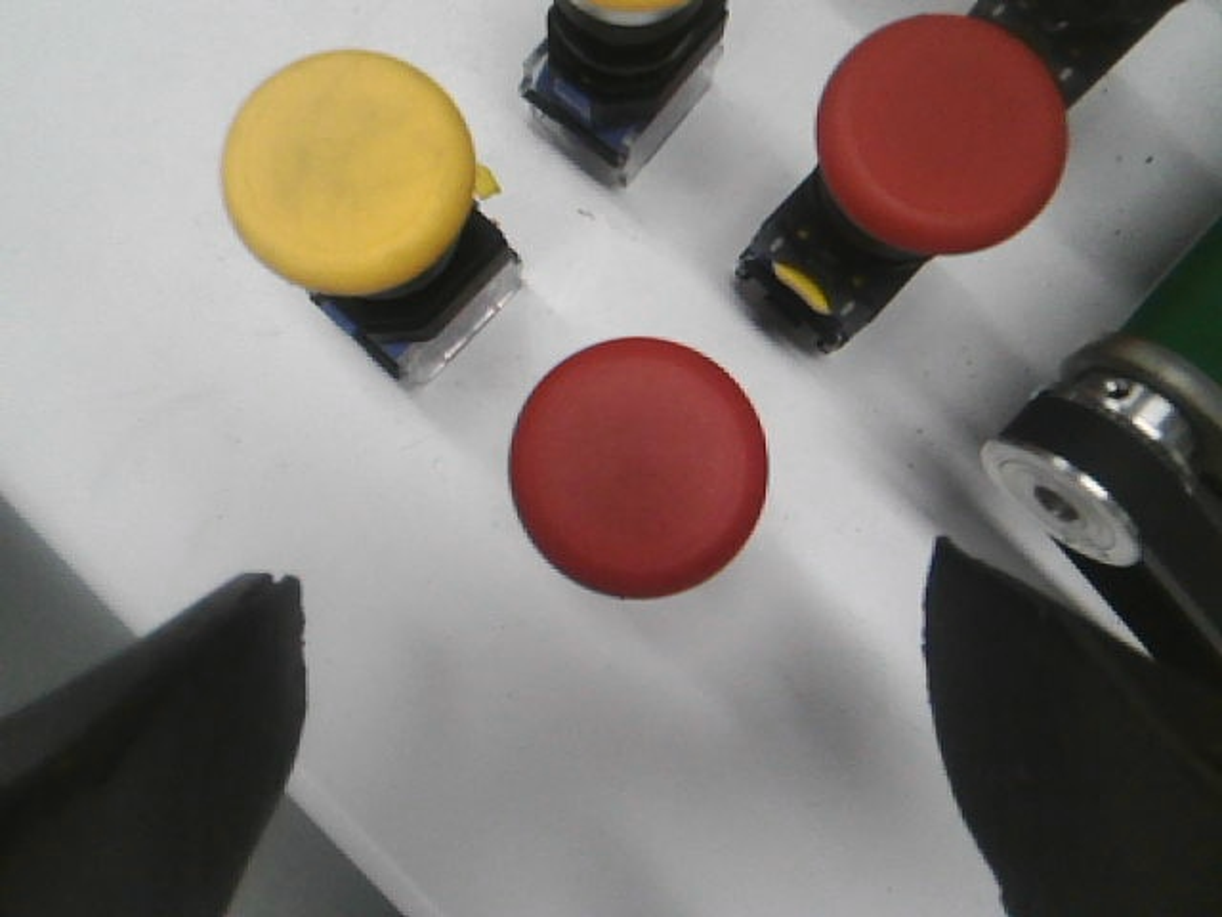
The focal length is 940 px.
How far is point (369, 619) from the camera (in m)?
0.206
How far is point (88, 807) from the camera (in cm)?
7.2
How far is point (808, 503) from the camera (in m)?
0.213
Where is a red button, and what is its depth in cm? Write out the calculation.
Pixel: (638, 459)
Edge pixels: (638, 339), (638, 597)
Span in pixels = 597 − 339 = 258 px
Physical span ≈ 3.8 cm
Distance = focal length × physical span / span in pixels = 940 × 3.8 / 258 = 13.8 cm
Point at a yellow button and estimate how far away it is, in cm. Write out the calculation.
Pixel: (350, 151)
Edge pixels: (224, 172), (474, 172)
Span in pixels = 474 − 224 = 250 px
Physical span ≈ 3.7 cm
Distance = focal length × physical span / span in pixels = 940 × 3.7 / 250 = 13.9 cm
